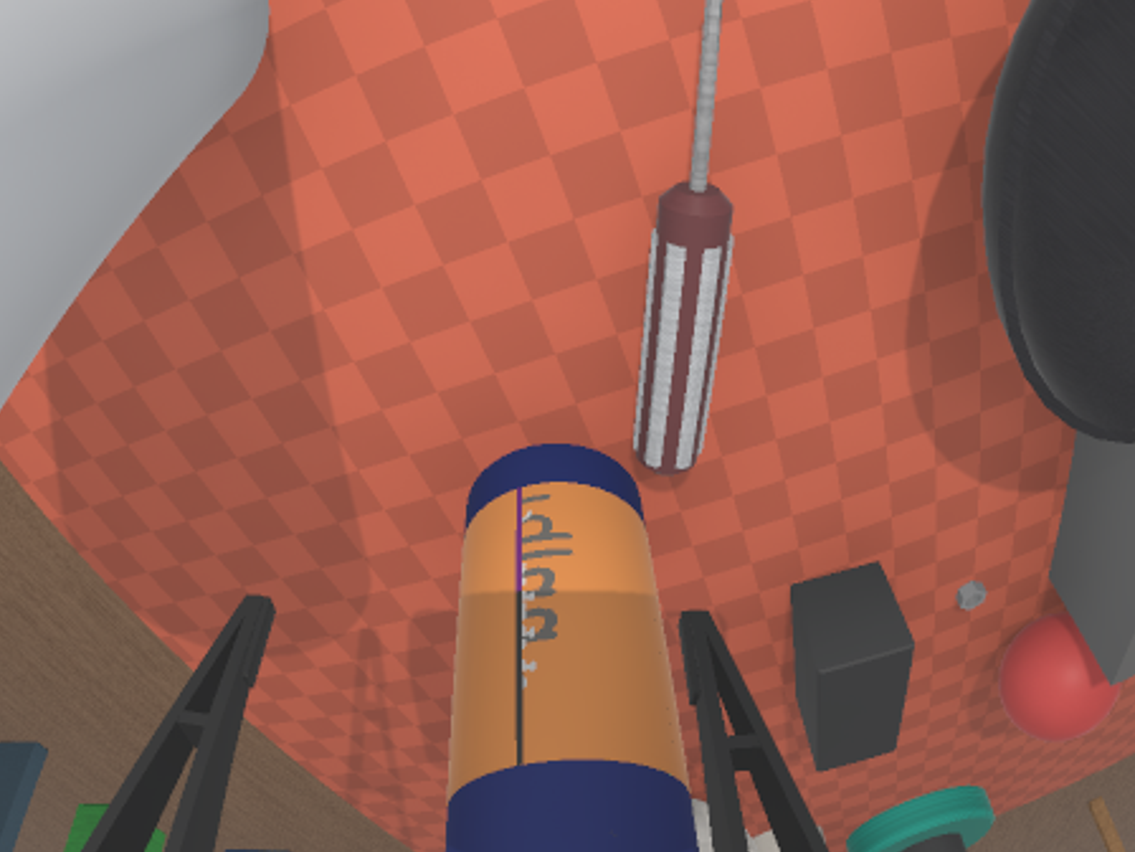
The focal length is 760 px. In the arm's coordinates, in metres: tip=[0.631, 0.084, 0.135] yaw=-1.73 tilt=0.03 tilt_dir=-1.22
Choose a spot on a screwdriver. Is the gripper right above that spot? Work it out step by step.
Screwdriver: pixel (685, 292)
Going straight down, the gripper lands at: (487, 385)
Gap right in the image: about 0.041 m
Gap up in the image: about 0.033 m
Image right, in the arm's axes = (cos(yaw), sin(yaw)) = (cos(-1.73), sin(-1.73)) = (-0.159, -0.987)
Image up, in the arm's axes = (-sin(yaw), cos(yaw)) = (0.987, -0.159)
Move = gap right * image right + gap up * image up = 0.041 * (-0.159, -0.987) + 0.033 * (0.987, -0.159) = (0.026, -0.046) m
Target = tip + move = (0.631, 0.084) + (0.026, -0.046) = (0.657, 0.038) m
Length of the move = sqrt(0.026^2 + (-0.046)^2) = 0.053 m
Lined up (within 0.02 m)? 0.053 >= 0.02, so no
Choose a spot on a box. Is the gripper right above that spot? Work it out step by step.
Box: pixel (849, 665)
Going straight down, the gripper lands at: (487, 385)
Gap right in the image: about 0.102 m
Gap up in the image: about -0.073 m
Image right, in the arm's axes = (cos(yaw), sin(yaw)) = (cos(-1.73), sin(-1.73)) = (-0.159, -0.987)
Image up, in the arm's axes = (-sin(yaw), cos(yaw)) = (0.987, -0.159)
Move = gap right * image right + gap up * image up = 0.102 * (-0.159, -0.987) + (-0.073) * (0.987, -0.159) = (-0.088, -0.089) m
Target = tip + move = (0.631, 0.084) + (-0.088, -0.089) = (0.543, -0.005) m
Length of the move = sqrt((-0.088)^2 + (-0.089)^2) = 0.125 m
Lined up (within 0.02 m)? 0.125 >= 0.02, so no
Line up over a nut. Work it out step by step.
Nut: pixel (971, 594)
Going straight down, the gripper lands at: (487, 385)
Gap right in the image: about 0.163 m
Gap up in the image: about -0.084 m
Image right, in the arm's axes = (cos(yaw), sin(yaw)) = (cos(-1.73), sin(-1.73)) = (-0.159, -0.987)
Image up, in the arm's axes = (-sin(yaw), cos(yaw)) = (0.987, -0.159)
Move = gap right * image right + gap up * image up = 0.163 * (-0.159, -0.987) + (-0.084) * (0.987, -0.159) = (-0.109, -0.148) m
Target = tip + move = (0.631, 0.084) + (-0.109, -0.148) = (0.522, -0.064) m
Length of the move = sqrt((-0.109)^2 + (-0.148)^2) = 0.184 m
Already lined up (within 0.02 m)? 0.184 >= 0.02, so no
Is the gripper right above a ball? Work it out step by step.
Ball: pixel (1055, 680)
Going straight down, the gripper lands at: (487, 385)
Gap right in the image: about 0.197 m
Gap up in the image: about -0.104 m
Image right, in the arm's axes = (cos(yaw), sin(yaw)) = (cos(-1.73), sin(-1.73)) = (-0.159, -0.987)
Image up, in the arm's axes = (-sin(yaw), cos(yaw)) = (0.987, -0.159)
Move = gap right * image right + gap up * image up = 0.197 * (-0.159, -0.987) + (-0.104) * (0.987, -0.159) = (-0.134, -0.178) m
Target = tip + move = (0.631, 0.084) + (-0.134, -0.178) = (0.497, -0.094) m
Length of the move = sqrt((-0.134)^2 + (-0.178)^2) = 0.223 m
Lined up (within 0.02 m)? 0.223 >= 0.02, so no
